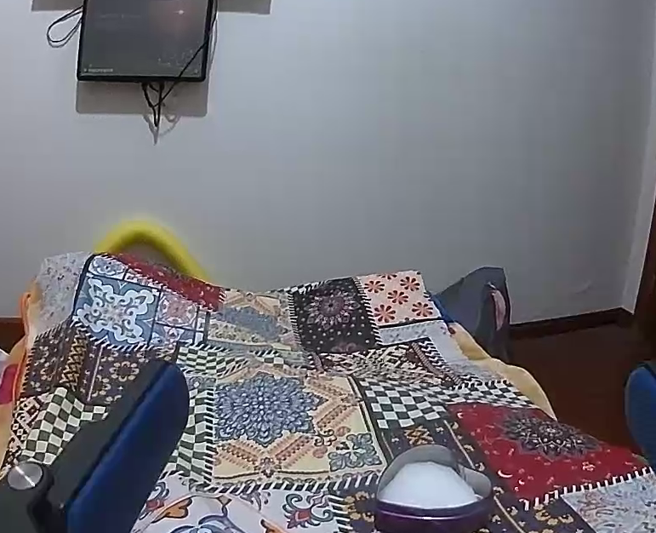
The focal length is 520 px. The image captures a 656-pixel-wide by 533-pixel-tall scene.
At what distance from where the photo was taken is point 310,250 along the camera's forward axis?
1.742 m

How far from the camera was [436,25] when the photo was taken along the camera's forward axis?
160.1 centimetres

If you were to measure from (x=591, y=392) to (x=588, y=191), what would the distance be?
0.841m

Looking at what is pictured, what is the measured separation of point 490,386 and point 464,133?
122.8cm

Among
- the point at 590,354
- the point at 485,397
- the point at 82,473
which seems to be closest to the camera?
the point at 82,473

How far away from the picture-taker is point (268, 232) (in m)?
1.685

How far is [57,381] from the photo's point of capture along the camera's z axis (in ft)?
1.978

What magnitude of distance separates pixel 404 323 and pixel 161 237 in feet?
3.007

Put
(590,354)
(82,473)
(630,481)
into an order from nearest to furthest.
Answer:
1. (82,473)
2. (630,481)
3. (590,354)

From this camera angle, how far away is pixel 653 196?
6.524ft

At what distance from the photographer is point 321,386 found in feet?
2.043

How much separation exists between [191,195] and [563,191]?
141.7 centimetres

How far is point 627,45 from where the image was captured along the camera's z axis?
1.810 meters

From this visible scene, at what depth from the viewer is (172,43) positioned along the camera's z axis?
136.8cm

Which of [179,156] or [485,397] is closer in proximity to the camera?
[485,397]

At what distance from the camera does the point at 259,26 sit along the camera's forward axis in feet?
4.842

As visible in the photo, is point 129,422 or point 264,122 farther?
point 264,122

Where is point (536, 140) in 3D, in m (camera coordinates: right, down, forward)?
(0.786, -0.477, 1.831)

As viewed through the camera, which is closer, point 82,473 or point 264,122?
point 82,473

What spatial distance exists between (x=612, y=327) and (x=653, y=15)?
1470 mm

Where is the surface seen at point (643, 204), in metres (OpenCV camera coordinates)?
(1.420, -0.261, 2.046)

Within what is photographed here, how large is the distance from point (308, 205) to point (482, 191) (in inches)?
25.38

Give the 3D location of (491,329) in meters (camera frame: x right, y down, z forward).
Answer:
(0.532, 0.215, 1.656)
